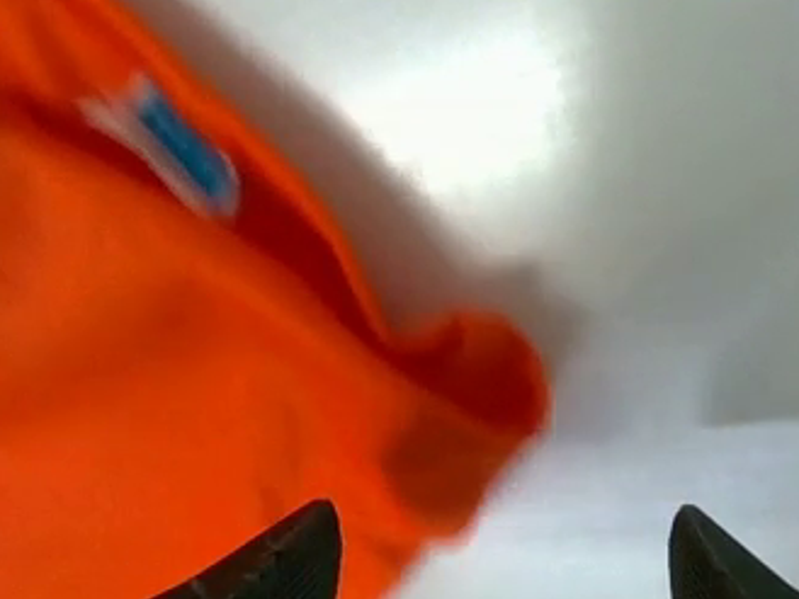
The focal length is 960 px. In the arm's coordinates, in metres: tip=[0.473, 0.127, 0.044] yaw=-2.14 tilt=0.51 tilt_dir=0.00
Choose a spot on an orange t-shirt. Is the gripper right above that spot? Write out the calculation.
Orange t-shirt: at (40, 384)
Going straight down, the gripper lands at: (552, 445)
Error right in the image ≈ -0.100 m
Error up in the image ≈ 0.005 m
Image right, in the arm's axes = (cos(yaw), sin(yaw)) = (cos(-2.14), sin(-2.14)) = (-0.539, -0.842)
Image up, in the arm's axes = (-sin(yaw), cos(yaw)) = (0.842, -0.539)
Move = error right × image right + error up × image up = -0.100 × (-0.539, -0.842) + 0.005 × (0.842, -0.539) = (0.058, 0.082) m
Goal = tip + move = (0.473, 0.127) + (0.058, 0.082) = (0.531, 0.209) m
Distance to move = √(0.058² + 0.082²) = 0.100 m
Lined up (within 0.02 m)? 0.100 ≥ 0.02, so no
